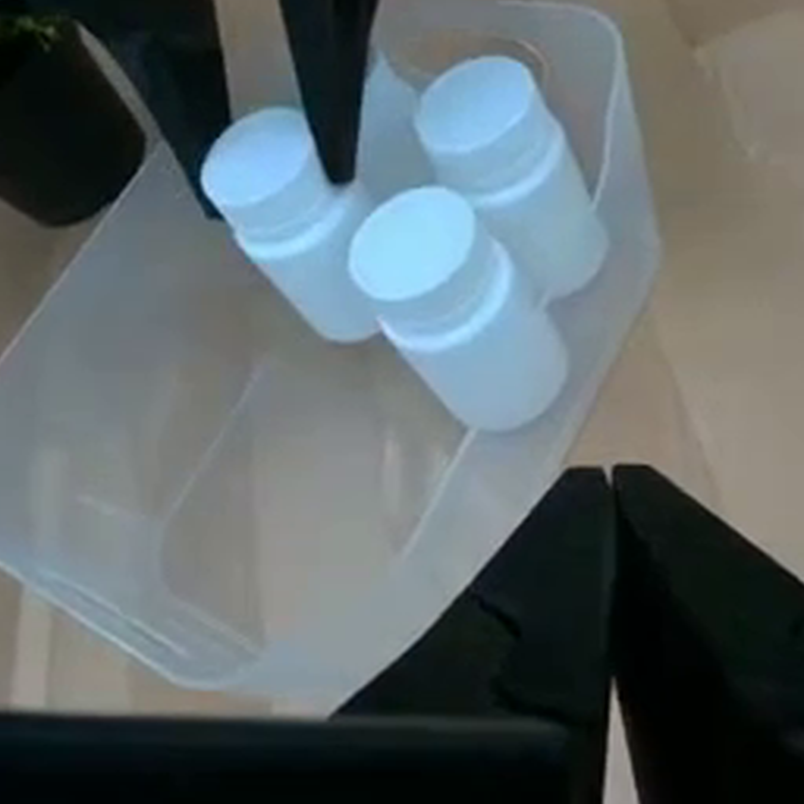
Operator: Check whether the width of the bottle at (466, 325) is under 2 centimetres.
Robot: No.
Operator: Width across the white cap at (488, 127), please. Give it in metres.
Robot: Maybe 0.034 metres.
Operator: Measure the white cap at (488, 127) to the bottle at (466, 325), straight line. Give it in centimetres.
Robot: Estimated: 5.5 centimetres.
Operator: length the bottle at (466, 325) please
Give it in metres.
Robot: That's around 0.076 metres.
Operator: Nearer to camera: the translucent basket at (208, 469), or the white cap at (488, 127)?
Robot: Looks like the white cap.
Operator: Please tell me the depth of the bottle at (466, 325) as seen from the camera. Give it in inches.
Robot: About 10.5 inches.
